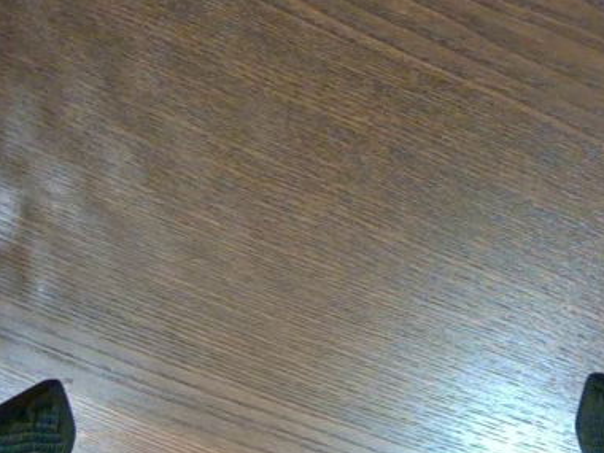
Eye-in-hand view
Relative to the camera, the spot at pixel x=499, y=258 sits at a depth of 172mm.
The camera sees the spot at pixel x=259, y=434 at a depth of 218mm.
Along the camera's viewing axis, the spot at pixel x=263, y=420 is 215mm out.
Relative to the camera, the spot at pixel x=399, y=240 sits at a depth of 176mm.
